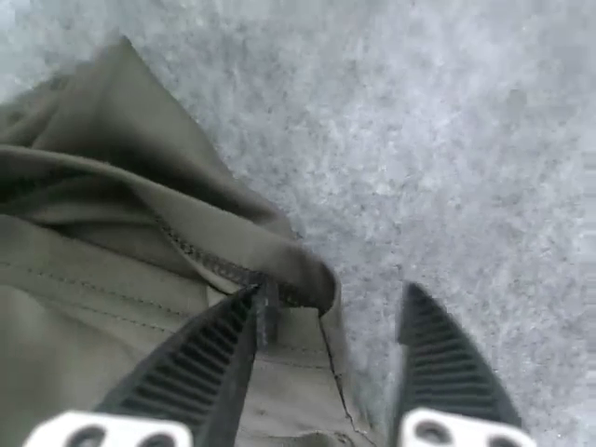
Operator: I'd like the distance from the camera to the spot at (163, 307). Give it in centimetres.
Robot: 13.4 cm.
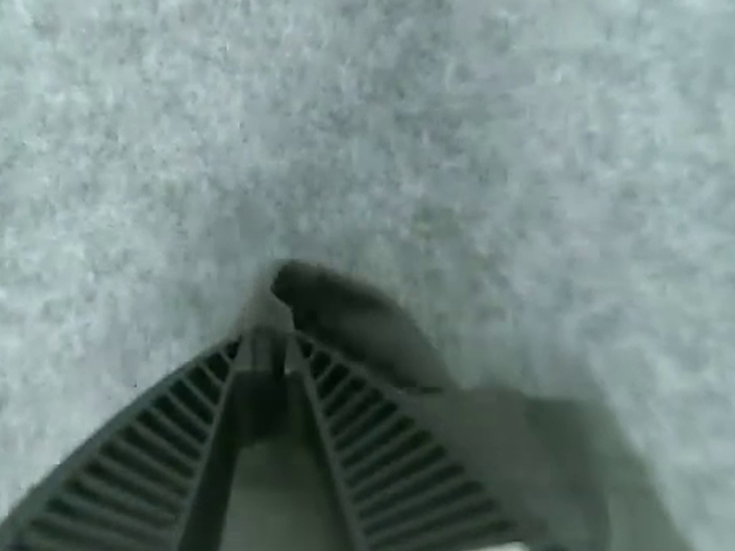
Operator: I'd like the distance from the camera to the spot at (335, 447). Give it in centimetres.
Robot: 10.2 cm.
